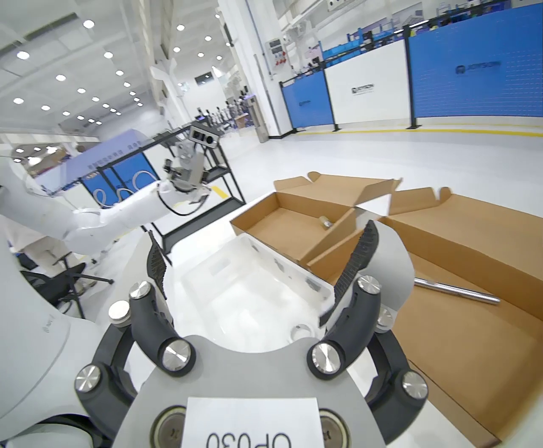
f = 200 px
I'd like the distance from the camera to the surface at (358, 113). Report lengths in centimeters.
324 centimeters

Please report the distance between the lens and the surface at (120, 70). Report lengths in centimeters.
475 centimeters

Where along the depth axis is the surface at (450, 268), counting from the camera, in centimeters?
36 centimeters

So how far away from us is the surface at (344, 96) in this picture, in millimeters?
3278 millimeters

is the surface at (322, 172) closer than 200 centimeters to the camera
no

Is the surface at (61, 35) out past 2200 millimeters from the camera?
yes

